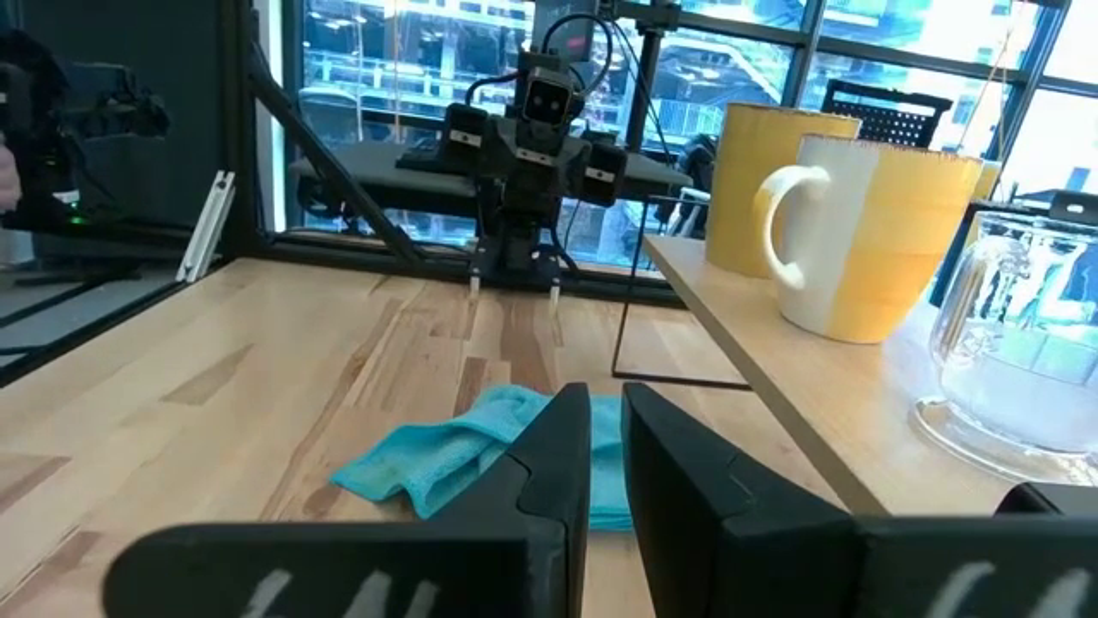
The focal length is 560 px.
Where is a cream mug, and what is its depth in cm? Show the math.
Position in the image: (875, 196)
Edge pixels: (842, 340), (874, 142)
Size in the image = sqrt((874 - 842)**2 + (340 - 142)**2) = 201 px
Actual size ~ 10.4 cm
Depth = focal length * actual size / size in the image = 560 * 10.4 / 201 = 29.0 cm
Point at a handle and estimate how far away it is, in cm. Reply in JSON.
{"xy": [795, 177], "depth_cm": 27.4}
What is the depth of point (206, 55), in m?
0.676
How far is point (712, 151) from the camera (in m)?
3.433
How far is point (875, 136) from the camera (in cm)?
222.3
